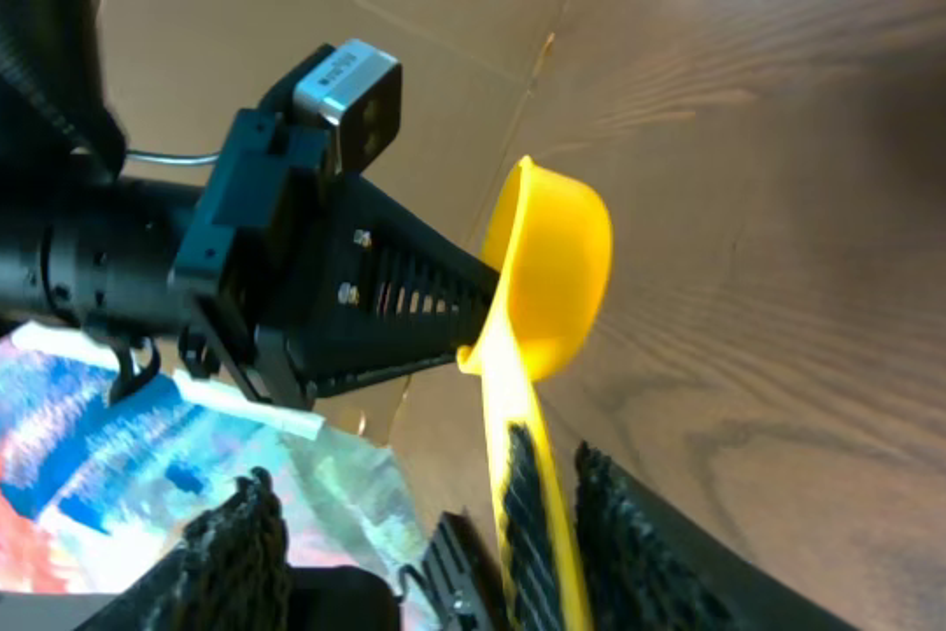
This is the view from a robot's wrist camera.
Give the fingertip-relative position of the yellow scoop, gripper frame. 1.4 inches right, 1.1 inches up, 2.7 inches forward
